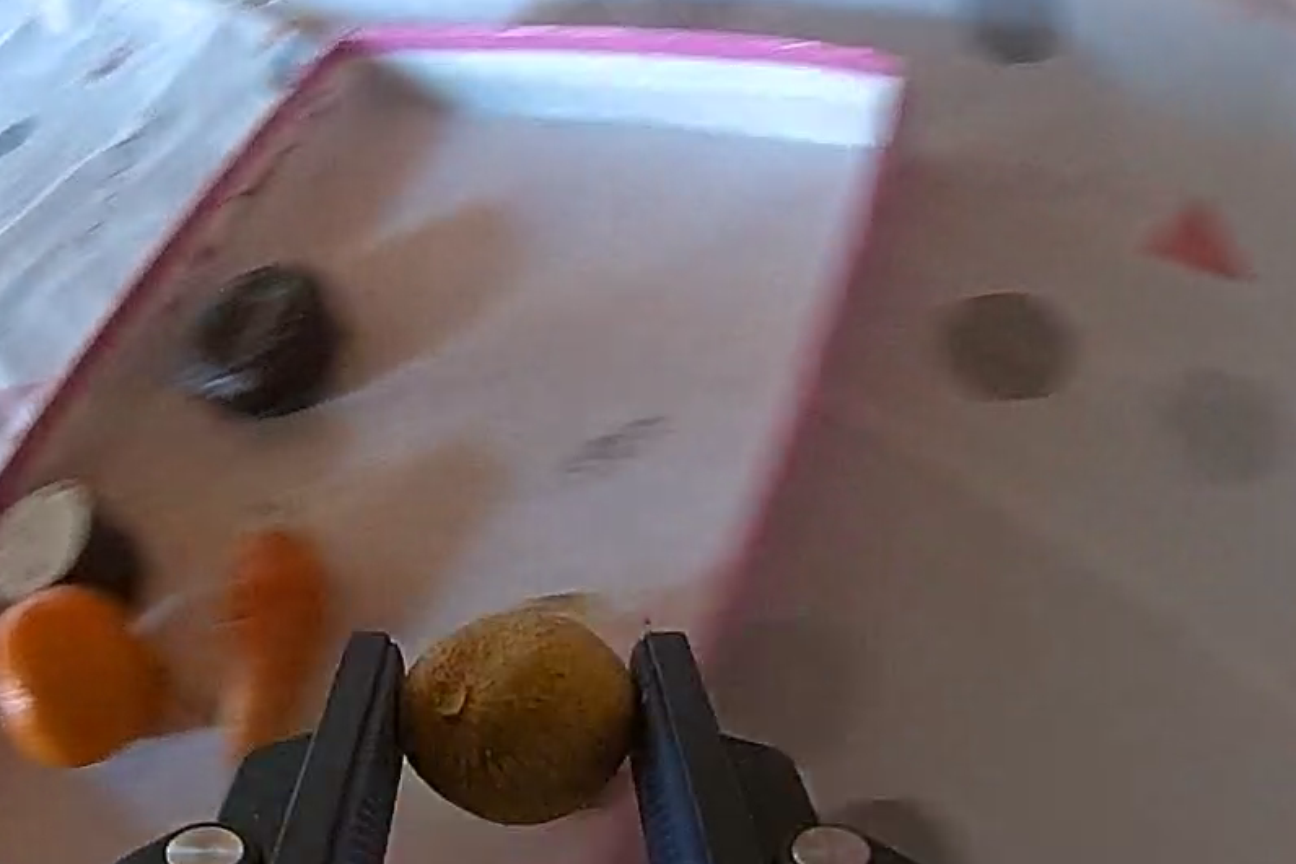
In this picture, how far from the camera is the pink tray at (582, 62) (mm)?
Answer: Roughly 282 mm from the viewpoint.
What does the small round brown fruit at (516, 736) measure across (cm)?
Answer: I'd say 2.7 cm.
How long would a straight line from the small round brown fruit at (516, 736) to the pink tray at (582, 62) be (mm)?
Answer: About 223 mm, straight-line.
